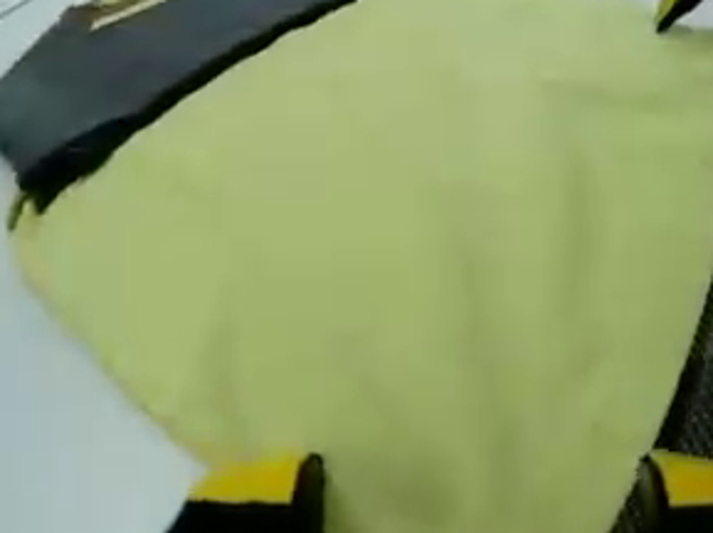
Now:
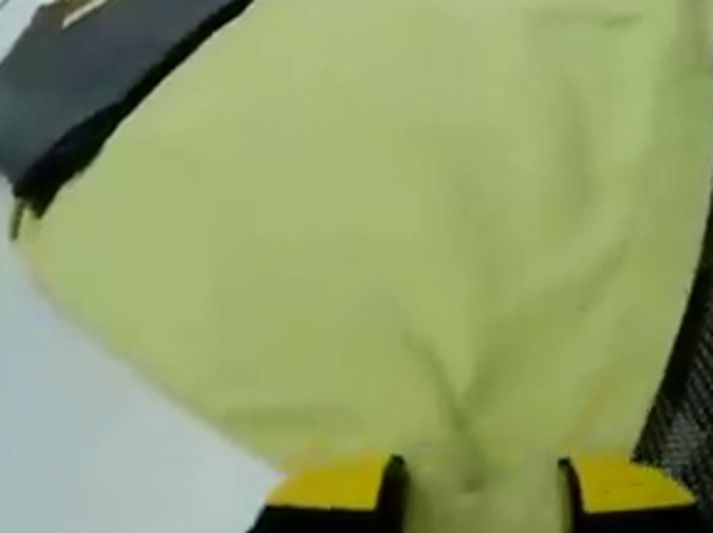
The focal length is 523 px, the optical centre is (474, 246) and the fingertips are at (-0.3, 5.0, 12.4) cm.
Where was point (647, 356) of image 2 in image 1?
[632, 438]
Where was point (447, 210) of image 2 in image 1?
[449, 269]
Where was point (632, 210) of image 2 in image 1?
[630, 288]
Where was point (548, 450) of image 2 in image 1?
[527, 514]
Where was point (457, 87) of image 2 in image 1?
[471, 150]
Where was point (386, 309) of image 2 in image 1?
[377, 358]
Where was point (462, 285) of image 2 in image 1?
[456, 344]
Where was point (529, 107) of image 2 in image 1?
[539, 177]
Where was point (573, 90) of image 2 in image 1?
[583, 164]
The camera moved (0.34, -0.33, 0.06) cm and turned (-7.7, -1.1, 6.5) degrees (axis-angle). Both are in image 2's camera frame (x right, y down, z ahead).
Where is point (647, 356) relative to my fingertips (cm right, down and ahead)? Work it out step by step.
Same point in image 1: (632, 438)
Lens distortion: too large to triangulate
Depth by eye ≈ 14.6 cm
Right of the camera ≈ 5.1 cm
Down from the camera ≈ 3.3 cm
Offset = (right, down, depth) − fingertips = (5.1, 3.3, 14.6) − (-0.3, 5.0, 12.4) = (5.4, -1.7, 2.2) cm
If I closed now, would that point be between the fingertips? no
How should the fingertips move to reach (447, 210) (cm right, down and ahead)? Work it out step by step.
Same point in image 1: (449, 269)
Lens distortion: small
Without the rotation = (449, 269) rotated by (7.7, 1.1, -6.5) degrees = (458, 201)
Disparity in x = 458 − 447 = 11 px
Pixels from centre = 458 − 474 = -16 px
Depth = (focal length × move right − pixels from centre × move ahead) ÷ disparity = (523 × 0.34 − (-16) × 0.06) ÷ 11 = (177.82 − (-0.96)) ÷ 11 = 178.78 ÷ 11 = 16.3 cm
Right of the camera = (x − centre x) × depth ÷ focal length = (447 − 474) × 16.3 ÷ 523 = -0.8 cm
Down from the camera = (y − centre y) × depth ÷ focal length = (210 − 246) × 16.3 ÷ 523 = -1.1 cm
Offset = (right, down, depth) − fingertips = (-0.8, -1.1, 16.3) − (-0.3, 5.0, 12.4) = (-0.5, -6.1, 3.9) cm
If I closed now, would that point be between the fingertips? no
